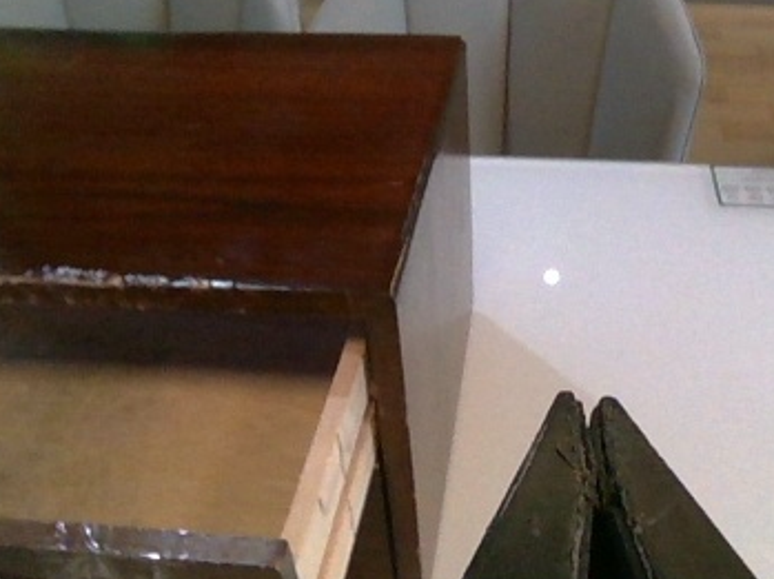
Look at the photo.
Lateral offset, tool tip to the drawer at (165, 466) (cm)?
It's 15.4 cm to the left.
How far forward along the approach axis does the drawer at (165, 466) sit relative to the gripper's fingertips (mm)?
Estimated 189 mm.
